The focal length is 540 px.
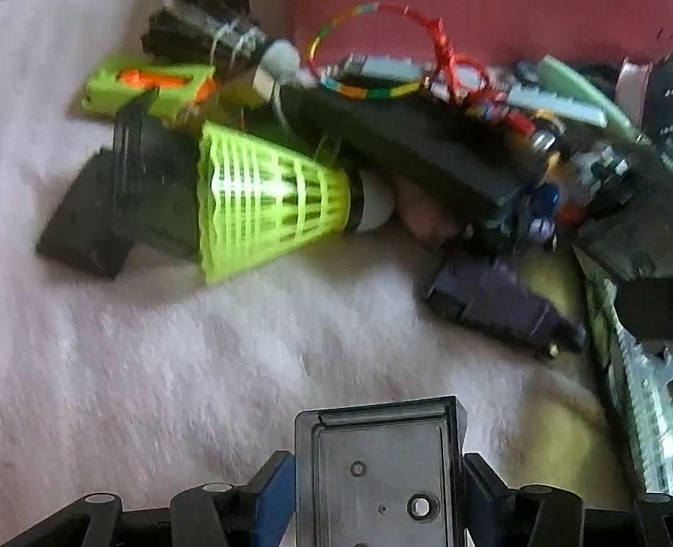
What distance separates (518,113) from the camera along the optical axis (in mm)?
195

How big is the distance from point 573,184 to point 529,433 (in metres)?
0.101

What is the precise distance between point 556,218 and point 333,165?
93 mm

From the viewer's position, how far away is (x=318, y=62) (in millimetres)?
281

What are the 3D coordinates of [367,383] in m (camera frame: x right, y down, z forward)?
(0.012, 0.042, 0.204)

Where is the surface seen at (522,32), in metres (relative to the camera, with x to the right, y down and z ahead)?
(0.099, -0.136, 0.266)

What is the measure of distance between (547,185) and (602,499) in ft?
0.418

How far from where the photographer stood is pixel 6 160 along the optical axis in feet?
0.845

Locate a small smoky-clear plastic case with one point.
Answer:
(383, 510)

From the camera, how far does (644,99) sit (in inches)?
9.77

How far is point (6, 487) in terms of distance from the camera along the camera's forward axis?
180mm

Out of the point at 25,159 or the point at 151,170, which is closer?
the point at 151,170

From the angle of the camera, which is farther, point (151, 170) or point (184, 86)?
point (184, 86)

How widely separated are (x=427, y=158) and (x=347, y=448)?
0.109 metres

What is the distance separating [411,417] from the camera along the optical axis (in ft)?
0.459

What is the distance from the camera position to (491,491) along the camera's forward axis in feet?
0.351

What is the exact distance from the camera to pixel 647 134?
251 mm
